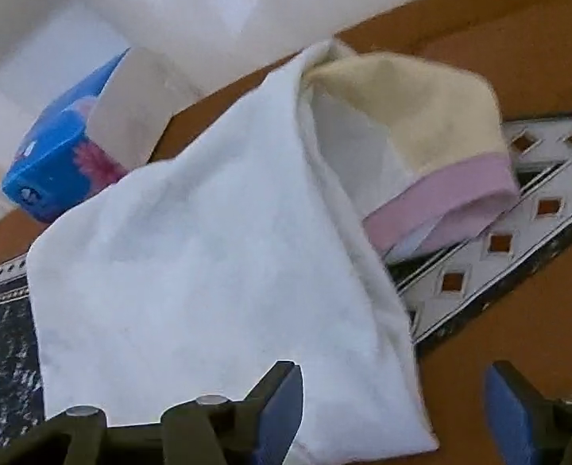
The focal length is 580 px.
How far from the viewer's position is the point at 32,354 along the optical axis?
14.24 inches

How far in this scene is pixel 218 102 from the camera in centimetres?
40.3

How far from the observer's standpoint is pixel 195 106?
0.428 m

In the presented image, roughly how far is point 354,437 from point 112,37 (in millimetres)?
347

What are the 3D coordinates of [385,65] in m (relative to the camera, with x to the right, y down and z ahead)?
(0.033, -0.056, 0.194)

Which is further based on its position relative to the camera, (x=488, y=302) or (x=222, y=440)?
(x=488, y=302)

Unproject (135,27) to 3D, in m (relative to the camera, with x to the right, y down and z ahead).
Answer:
(-0.111, -0.144, 0.399)

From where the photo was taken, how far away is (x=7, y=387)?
0.364m

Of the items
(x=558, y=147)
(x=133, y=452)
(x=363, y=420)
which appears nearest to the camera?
(x=133, y=452)

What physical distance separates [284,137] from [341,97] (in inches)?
0.94

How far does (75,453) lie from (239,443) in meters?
0.026

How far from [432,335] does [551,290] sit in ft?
0.133

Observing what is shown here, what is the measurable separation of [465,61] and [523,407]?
0.641 ft

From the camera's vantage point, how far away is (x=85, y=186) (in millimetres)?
410

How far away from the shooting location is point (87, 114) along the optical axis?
384mm

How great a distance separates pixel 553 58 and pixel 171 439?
21.0 centimetres

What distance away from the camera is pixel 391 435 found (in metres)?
0.164

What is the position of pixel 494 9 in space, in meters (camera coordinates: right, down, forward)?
(0.100, -0.112, 0.267)

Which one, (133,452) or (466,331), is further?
(466,331)

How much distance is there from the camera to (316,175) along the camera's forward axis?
18.1 centimetres

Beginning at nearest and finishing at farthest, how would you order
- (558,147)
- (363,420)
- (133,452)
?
(133,452) → (363,420) → (558,147)

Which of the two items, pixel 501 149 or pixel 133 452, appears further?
pixel 501 149

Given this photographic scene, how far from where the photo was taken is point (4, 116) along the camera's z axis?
502mm
